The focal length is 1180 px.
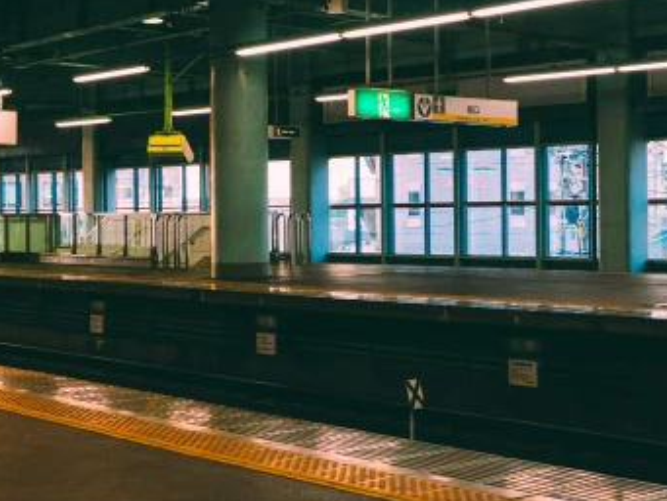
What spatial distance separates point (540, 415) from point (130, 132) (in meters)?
24.0

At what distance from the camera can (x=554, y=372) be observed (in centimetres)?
1132

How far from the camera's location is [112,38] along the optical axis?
2554 cm

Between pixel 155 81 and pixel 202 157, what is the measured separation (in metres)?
3.09

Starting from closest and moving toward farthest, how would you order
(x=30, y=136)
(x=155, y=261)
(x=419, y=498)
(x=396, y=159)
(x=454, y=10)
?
1. (x=419, y=498)
2. (x=454, y=10)
3. (x=155, y=261)
4. (x=396, y=159)
5. (x=30, y=136)

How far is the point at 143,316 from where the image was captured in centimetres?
1602

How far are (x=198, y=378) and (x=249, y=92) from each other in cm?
577

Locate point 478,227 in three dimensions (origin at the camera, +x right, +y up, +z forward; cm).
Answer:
(328, 53, 2713)

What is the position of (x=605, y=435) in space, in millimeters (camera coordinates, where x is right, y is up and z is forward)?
(2426, -1641, 10928)

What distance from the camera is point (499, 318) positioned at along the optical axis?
11282 mm

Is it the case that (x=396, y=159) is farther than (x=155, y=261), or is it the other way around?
(x=396, y=159)

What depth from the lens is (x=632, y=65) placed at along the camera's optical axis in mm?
18717

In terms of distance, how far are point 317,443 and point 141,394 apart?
1.91 metres

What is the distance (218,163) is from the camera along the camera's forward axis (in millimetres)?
18588

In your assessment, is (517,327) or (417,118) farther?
(417,118)

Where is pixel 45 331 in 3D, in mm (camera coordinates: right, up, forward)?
(-4417, -1245, 17972)

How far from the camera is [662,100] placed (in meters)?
23.2

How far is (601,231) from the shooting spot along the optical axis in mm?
23999

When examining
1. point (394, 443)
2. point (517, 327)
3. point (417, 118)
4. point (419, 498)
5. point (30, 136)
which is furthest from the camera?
point (30, 136)

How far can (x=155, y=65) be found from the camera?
919 inches

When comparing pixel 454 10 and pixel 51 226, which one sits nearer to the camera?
pixel 454 10

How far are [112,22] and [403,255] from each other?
1103cm

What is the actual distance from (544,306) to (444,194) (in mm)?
15746
